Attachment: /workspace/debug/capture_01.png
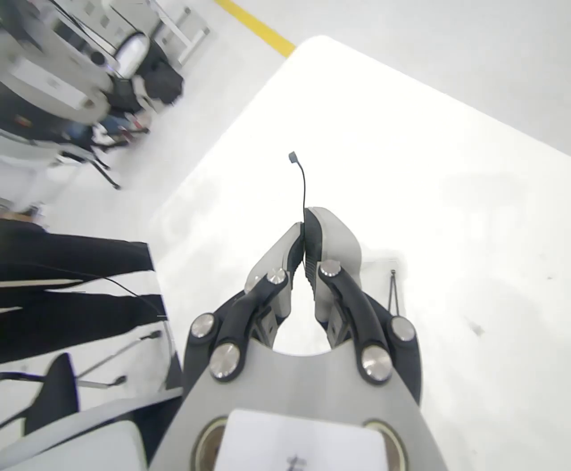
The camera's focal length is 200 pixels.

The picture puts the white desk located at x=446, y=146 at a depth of 0.244 m.
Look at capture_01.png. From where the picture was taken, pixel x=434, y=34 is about 0.978 m away.
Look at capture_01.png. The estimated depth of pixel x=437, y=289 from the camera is 0.217 m.
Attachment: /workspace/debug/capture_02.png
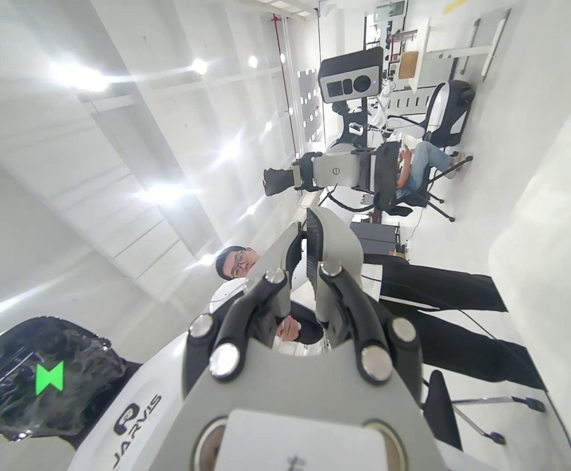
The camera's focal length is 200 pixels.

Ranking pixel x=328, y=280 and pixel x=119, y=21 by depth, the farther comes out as pixel x=119, y=21.
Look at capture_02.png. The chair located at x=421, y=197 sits 2.402 m from the camera.
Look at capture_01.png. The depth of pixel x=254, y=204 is 0.363 m.
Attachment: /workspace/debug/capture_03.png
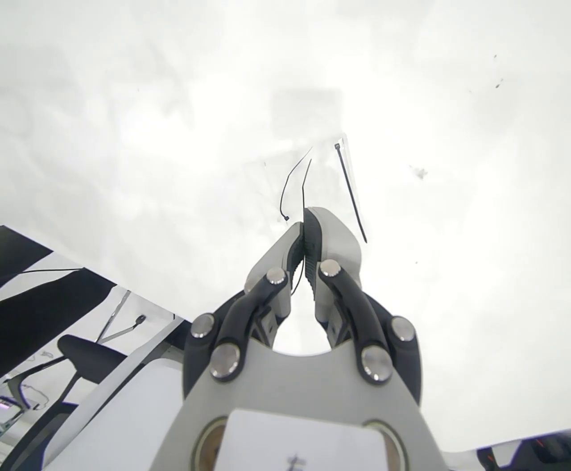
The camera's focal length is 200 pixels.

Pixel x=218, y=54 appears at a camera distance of 0.179 m.
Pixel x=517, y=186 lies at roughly 0.181 m from the camera.
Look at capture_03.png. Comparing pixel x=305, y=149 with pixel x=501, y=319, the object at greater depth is pixel x=501, y=319.
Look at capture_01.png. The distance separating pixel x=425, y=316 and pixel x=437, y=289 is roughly 0.032 m.
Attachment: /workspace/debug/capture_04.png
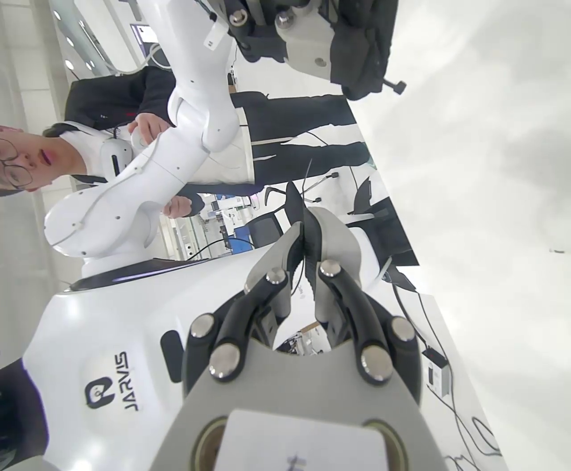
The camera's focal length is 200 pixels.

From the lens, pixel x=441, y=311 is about 0.408 m away.
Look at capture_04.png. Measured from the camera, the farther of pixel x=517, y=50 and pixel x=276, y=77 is pixel x=276, y=77.
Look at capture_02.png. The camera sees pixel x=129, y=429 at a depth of 0.271 m.
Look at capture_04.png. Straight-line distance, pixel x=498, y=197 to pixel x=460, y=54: 0.207 m.
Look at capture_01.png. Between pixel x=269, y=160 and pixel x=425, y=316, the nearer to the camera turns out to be pixel x=425, y=316.
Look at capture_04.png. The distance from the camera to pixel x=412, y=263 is 0.811 m.
